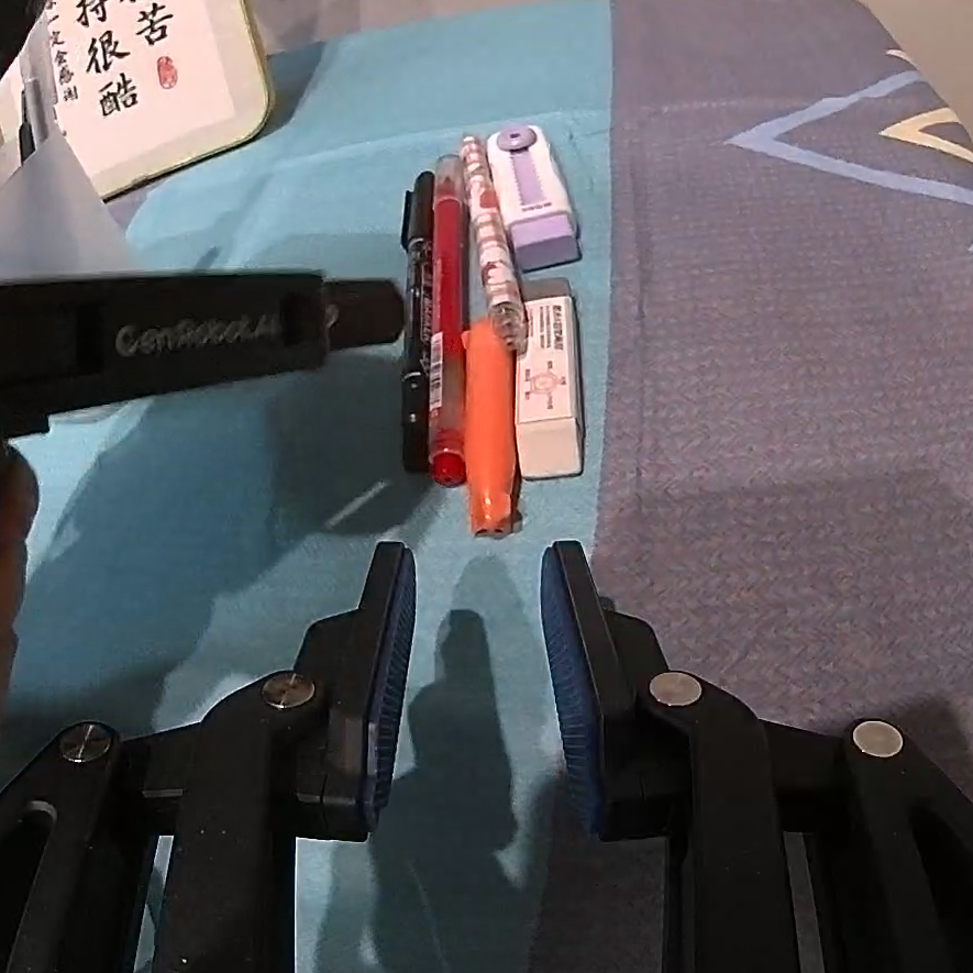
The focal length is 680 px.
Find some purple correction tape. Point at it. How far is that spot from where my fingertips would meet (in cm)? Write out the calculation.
Where the fingertips would meet: at (480, 574), depth ≈ 12.9 cm
Purple correction tape: at (532, 191), depth ≈ 22.5 cm
Forward = object depth − fingertip depth = 22.5 − 12.9 = 9.6 cm
Right of the fingertips ≈ 1.9 cm
Down from the fingertips ≈ -10.4 cm
Straight-line distance = √(forward² + right² + down²) = √(9.6² + 1.9² + (-10.4)²) = 14.3 cm
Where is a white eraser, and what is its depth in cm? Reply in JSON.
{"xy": [549, 384], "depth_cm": 17.3}
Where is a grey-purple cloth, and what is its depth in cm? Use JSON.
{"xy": [865, 351], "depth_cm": 16.4}
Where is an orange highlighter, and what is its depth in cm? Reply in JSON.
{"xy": [491, 428], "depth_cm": 16.8}
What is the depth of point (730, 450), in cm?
15.7
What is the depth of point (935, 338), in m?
0.160
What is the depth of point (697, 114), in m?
0.258
